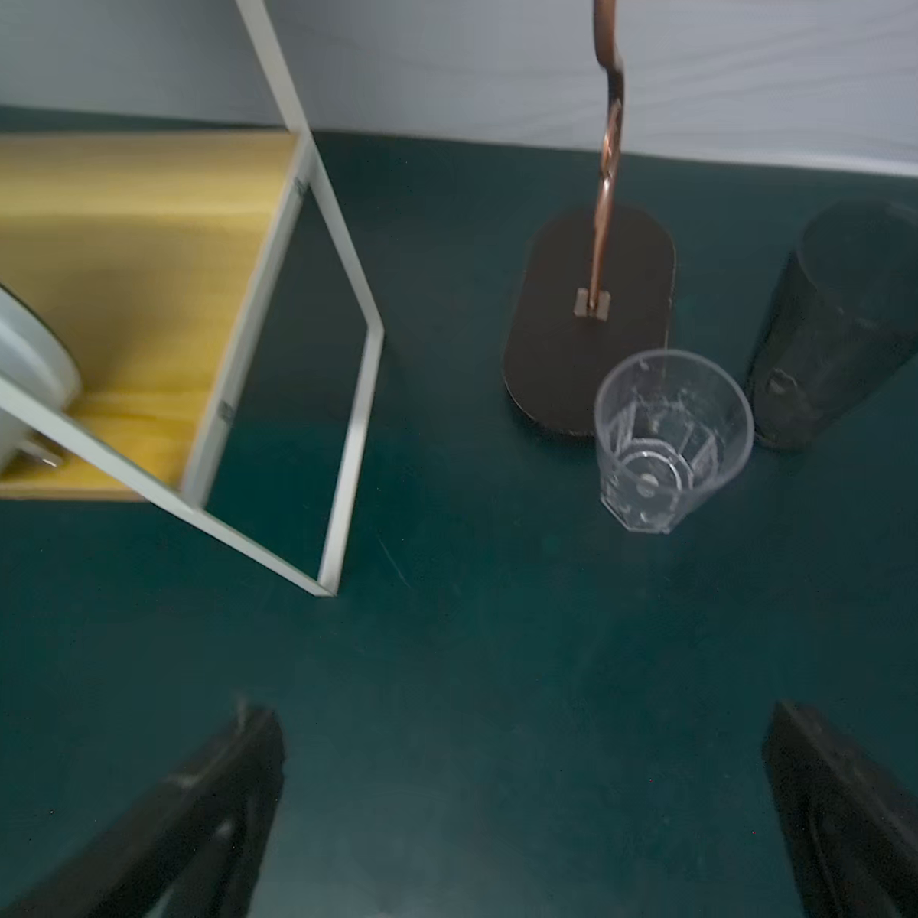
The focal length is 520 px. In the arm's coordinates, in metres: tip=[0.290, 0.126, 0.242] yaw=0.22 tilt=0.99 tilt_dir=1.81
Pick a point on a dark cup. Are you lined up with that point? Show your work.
Dark cup: at (854, 317)
Going straight down, the gripper lands at: (530, 768)
Error right in the picture ≈ 0.162 m
Error up in the picture ≈ 0.178 m
Picture right, in the arm's axes = (cos(yaw), sin(yaw)) = (cos(0.22), sin(0.22)) = (0.976, 0.218)
Picture up, in the arm's axes = (-sin(yaw), cos(yaw)) = (-0.218, 0.976)
Move = error right * picture right + error up * picture up = 0.162 * (0.976, 0.218) + 0.178 * (-0.218, 0.976) = (0.119, 0.209) m
New position = tip + move = (0.290, 0.126) + (0.119, 0.209) = (0.409, 0.335) m
Distance to move = sqrt(0.119^2 + 0.209^2) = 0.241 m
Lined up (within 0.02 m)? 0.241 >= 0.02, so no
